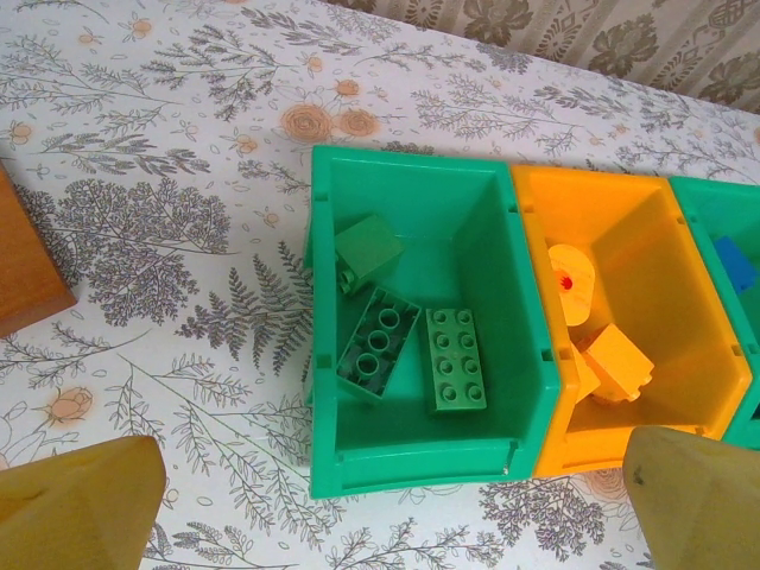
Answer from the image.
### Taking x to grow rightward, would the offset dx = x_centre - x_object for the yellow brick at (621, 367) be negative or positive?
negative

### Suppose the yellow brick at (621, 367) and the green lego at (455, 379) swapped positions. From the camera's view, which side of the green lego at (455, 379) would the yellow brick at (621, 367) sit on, right or left?
left

